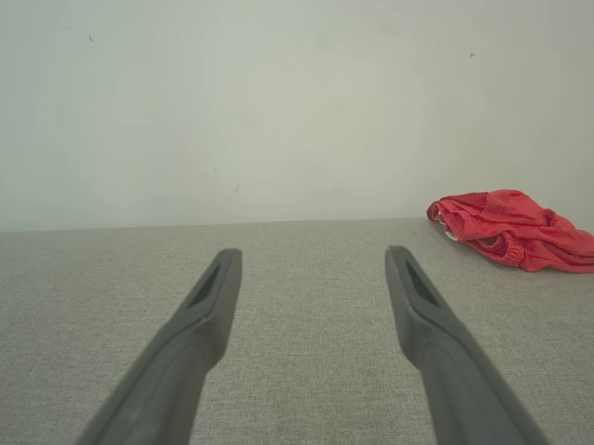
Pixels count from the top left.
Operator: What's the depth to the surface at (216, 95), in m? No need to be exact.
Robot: 0.59 metres
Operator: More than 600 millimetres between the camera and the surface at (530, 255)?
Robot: Nope
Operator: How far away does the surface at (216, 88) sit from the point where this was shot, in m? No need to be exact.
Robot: 0.58 metres
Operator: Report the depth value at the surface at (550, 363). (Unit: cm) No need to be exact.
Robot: 24 centimetres
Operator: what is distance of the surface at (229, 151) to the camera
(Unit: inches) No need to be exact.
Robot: 24 inches
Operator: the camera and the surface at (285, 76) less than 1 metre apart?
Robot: Yep
